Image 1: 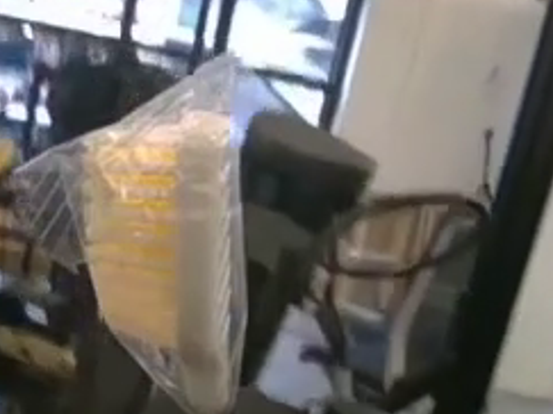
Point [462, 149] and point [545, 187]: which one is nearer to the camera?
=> point [545, 187]
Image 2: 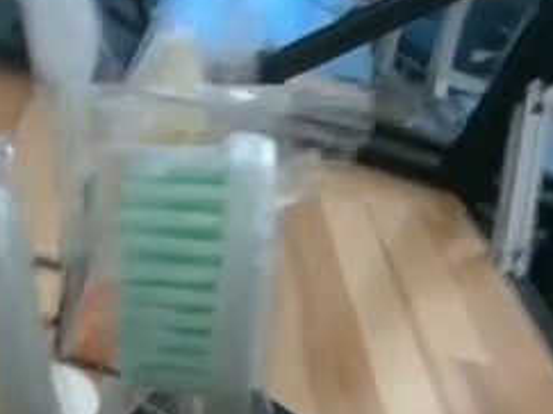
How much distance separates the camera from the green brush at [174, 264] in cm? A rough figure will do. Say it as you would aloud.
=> eight centimetres
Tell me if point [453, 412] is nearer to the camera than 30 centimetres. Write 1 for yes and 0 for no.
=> 0
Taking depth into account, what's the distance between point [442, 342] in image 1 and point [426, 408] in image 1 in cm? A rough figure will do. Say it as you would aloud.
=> seven centimetres
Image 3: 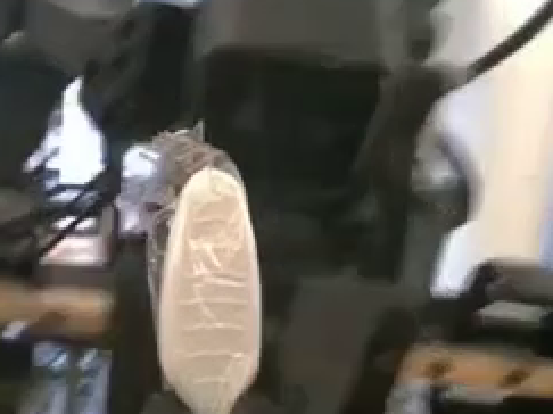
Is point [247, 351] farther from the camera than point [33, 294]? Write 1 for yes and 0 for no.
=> 0
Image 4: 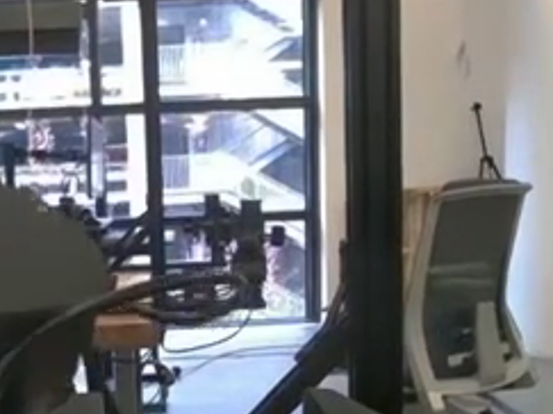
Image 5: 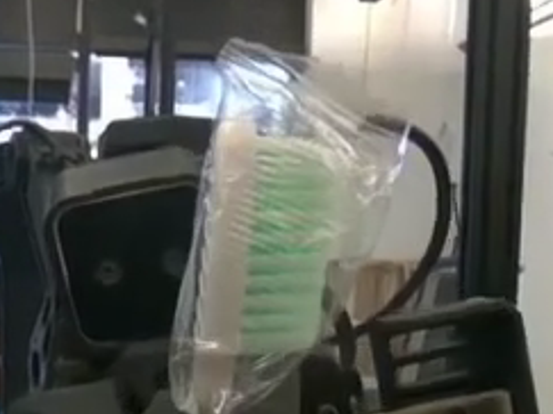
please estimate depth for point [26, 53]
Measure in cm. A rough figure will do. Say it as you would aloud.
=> four hundred forty centimetres
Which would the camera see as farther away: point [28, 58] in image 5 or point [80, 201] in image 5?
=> point [28, 58] in image 5
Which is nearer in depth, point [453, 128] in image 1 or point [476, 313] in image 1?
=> point [476, 313] in image 1
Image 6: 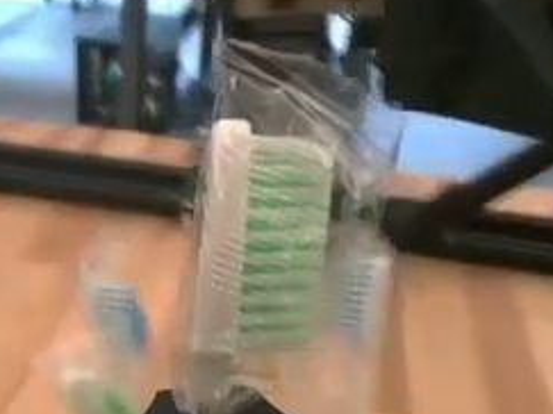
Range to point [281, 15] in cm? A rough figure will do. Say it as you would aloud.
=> twenty-three centimetres
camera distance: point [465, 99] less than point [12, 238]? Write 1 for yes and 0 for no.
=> 1
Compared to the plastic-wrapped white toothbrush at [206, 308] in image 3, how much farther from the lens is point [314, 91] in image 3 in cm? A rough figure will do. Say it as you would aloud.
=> eight centimetres
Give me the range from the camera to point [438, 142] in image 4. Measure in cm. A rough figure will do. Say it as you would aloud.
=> four hundred sixty-seven centimetres
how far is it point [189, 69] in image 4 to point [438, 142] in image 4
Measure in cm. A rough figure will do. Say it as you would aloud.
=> one hundred fifty-seven centimetres
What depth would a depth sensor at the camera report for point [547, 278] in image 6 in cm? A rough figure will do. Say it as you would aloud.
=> sixty-six centimetres
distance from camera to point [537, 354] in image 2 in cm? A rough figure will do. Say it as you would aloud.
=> fifty centimetres
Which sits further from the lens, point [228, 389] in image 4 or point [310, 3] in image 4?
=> point [310, 3] in image 4
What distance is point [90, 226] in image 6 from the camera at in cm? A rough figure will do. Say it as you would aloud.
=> sixty-four centimetres
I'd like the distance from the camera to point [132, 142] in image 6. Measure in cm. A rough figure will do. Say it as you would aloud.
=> eighty-one centimetres
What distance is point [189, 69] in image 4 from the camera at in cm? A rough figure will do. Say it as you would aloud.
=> four hundred seventy-seven centimetres
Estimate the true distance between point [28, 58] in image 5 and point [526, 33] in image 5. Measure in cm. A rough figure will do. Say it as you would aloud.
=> four hundred twenty-two centimetres
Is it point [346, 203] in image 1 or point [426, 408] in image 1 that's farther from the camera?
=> point [426, 408] in image 1
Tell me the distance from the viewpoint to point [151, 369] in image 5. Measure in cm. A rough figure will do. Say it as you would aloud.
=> nineteen centimetres
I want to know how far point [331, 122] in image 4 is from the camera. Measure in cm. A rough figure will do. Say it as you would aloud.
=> four hundred seventy-eight centimetres
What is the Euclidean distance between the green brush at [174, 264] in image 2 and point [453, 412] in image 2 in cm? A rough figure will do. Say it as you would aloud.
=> thirty-six centimetres
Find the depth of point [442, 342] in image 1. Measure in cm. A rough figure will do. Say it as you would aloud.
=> sixty-nine centimetres
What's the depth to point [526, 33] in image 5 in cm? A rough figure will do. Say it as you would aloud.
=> sixty-one centimetres
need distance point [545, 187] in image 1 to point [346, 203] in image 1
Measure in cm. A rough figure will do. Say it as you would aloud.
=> thirty-seven centimetres
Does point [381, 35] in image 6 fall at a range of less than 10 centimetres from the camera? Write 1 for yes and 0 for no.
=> 0
